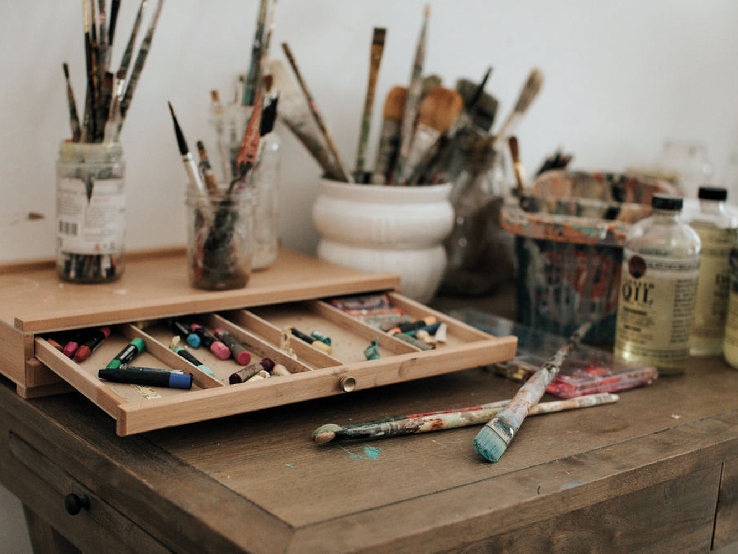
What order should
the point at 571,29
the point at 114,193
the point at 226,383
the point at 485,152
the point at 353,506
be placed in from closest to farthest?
the point at 353,506 → the point at 226,383 → the point at 114,193 → the point at 485,152 → the point at 571,29

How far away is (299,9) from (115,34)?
264 millimetres

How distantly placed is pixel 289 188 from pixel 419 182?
203 mm

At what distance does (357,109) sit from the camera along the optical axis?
46.2 inches

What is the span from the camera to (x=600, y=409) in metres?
0.77

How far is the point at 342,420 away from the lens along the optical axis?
0.71 m

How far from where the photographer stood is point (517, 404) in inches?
27.9

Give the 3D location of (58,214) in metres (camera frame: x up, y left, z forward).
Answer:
(0.06, 0.32, 0.84)

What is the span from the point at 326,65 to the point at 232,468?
69cm

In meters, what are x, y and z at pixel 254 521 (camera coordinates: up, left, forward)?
(-0.16, 0.07, 0.52)

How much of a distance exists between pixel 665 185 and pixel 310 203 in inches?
19.5

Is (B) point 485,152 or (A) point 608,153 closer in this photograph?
(B) point 485,152

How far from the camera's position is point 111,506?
2.04 feet

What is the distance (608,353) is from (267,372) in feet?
1.40

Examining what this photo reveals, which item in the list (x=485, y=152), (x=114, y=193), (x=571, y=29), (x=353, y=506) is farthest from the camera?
(x=571, y=29)

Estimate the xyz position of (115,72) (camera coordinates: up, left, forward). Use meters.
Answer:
(0.24, 0.29, 0.93)

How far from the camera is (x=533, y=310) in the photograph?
1005 mm

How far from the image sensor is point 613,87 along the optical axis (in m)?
1.56

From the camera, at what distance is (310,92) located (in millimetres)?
1127

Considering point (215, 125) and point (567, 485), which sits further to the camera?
point (215, 125)

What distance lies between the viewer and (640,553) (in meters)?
0.67

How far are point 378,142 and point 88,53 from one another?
40 cm

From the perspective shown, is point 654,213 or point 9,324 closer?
point 9,324
